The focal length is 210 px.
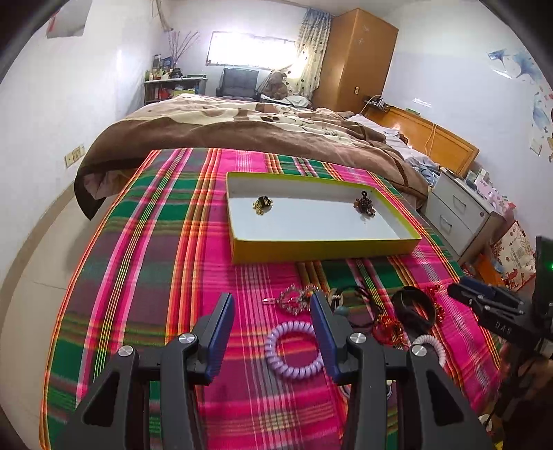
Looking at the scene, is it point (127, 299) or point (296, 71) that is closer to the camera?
point (127, 299)

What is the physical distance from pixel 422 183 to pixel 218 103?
1.38m

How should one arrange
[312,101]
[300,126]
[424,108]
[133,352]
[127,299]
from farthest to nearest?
[312,101] → [424,108] → [300,126] → [127,299] → [133,352]

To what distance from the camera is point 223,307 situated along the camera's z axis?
0.10 m

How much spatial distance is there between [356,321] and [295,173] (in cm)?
31.0

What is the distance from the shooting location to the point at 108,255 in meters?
0.18

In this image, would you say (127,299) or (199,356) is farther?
(127,299)

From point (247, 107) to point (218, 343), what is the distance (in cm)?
150.0

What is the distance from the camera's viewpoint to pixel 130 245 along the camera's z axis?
198 millimetres

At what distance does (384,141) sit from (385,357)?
5.395 ft

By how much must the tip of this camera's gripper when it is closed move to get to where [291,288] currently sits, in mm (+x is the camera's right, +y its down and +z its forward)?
(16, 7, 60)

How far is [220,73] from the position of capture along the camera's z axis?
2.07 metres

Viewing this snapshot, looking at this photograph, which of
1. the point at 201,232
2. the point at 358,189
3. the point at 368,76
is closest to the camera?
the point at 201,232

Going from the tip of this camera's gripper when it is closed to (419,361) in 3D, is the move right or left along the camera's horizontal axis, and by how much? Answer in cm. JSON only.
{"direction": "right", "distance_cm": 5.5}

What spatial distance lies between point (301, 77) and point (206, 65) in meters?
1.28

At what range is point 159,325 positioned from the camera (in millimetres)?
147

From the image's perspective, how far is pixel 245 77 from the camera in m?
2.10

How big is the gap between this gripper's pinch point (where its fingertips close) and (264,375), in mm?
67

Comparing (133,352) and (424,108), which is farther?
(424,108)

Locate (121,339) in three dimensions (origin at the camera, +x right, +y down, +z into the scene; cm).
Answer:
(-12.3, 7.9, 12.6)

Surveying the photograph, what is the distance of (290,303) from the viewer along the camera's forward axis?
190 mm

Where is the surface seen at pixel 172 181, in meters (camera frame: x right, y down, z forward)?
(-0.165, -0.100, 0.310)

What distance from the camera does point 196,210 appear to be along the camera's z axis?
0.870 ft

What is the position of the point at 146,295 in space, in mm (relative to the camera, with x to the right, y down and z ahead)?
(-115, 48, 163)

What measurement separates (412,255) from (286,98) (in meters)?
2.70

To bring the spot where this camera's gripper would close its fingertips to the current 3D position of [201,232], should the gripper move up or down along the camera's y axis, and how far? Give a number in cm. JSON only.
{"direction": "up", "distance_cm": 4.6}

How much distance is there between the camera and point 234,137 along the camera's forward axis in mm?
716
